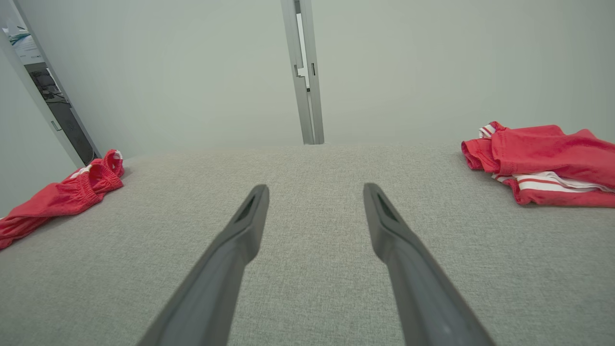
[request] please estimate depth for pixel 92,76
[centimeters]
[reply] Depth: 89.0 cm.
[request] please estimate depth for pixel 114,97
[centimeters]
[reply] Somewhere near 92.2 cm.
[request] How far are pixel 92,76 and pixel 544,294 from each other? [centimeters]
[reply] The distance is about 134.1 cm.
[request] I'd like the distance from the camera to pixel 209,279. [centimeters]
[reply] That's 6.3 cm.
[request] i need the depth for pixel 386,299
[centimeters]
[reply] Somewhere near 20.1 cm.
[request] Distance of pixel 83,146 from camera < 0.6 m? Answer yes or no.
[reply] No.
